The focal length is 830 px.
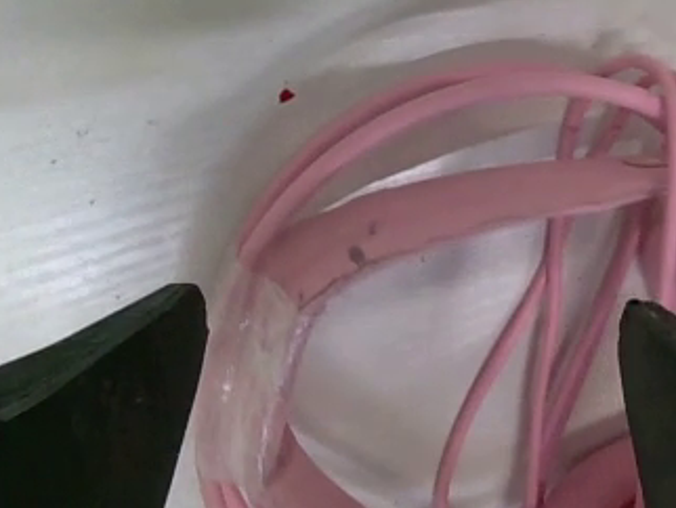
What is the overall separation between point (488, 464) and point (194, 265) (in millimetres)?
130

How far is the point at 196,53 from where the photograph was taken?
0.636ft

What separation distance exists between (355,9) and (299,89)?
24 millimetres

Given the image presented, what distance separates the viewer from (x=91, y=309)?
0.705 feet

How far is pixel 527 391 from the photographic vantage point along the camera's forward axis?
27.3cm

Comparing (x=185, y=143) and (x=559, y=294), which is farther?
(x=559, y=294)

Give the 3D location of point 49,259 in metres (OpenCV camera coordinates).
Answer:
(-0.068, 0.001, 0.206)

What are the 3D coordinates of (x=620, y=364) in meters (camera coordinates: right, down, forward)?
(0.050, 0.020, 0.143)

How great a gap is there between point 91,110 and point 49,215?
0.027m

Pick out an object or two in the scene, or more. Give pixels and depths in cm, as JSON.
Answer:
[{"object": "headband", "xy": [462, 210], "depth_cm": 17.7}]

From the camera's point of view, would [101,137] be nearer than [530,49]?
Yes

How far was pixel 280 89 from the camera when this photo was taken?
203 millimetres

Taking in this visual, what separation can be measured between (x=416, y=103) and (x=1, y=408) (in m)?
0.135

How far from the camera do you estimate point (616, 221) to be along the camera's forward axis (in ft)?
0.827

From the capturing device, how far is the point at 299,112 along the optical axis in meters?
0.207

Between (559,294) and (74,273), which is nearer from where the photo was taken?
(74,273)

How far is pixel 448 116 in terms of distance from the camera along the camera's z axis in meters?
0.219

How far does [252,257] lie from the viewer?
0.198 m
